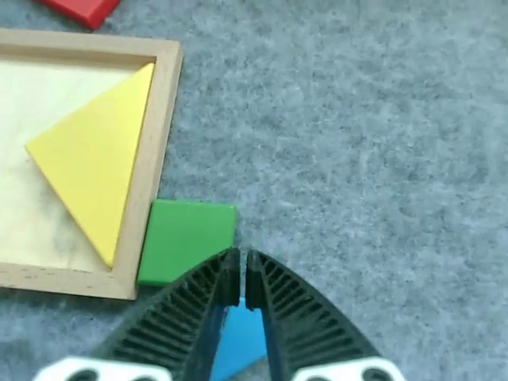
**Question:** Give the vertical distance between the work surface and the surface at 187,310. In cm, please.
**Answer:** 5.3

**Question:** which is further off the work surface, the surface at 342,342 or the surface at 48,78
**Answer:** surface at 342,342

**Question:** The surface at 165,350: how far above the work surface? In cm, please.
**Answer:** 6.7

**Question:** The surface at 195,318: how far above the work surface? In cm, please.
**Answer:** 5.5

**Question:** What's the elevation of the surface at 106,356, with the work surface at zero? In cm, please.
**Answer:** 6.9

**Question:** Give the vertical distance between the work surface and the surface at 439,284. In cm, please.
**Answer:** 0.0

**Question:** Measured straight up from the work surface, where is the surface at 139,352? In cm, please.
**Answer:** 6.6

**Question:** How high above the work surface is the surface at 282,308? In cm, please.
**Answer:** 5.3

